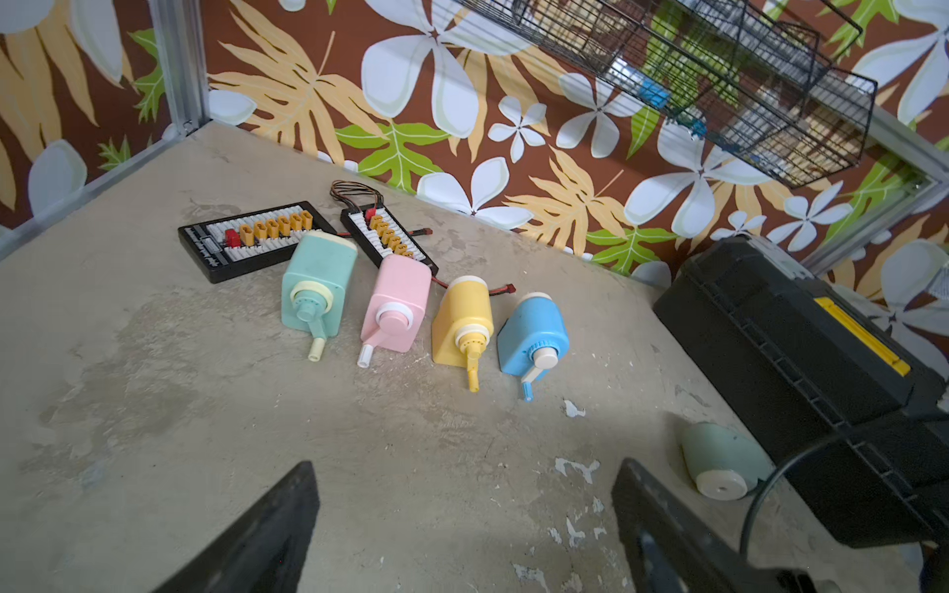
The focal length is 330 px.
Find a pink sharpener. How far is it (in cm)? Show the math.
Pixel: (403, 280)
Edges: (367, 307), (420, 322)
Apparent size = sqrt((420 - 367)**2 + (322 - 307)**2) = 55 px
Physical size ~ 5.2 cm
Depth = focal length * physical size / apparent size = 330 * 5.2 / 55 = 31.2 cm
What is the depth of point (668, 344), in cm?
59.5
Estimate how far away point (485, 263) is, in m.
0.54
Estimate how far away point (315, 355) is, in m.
0.31
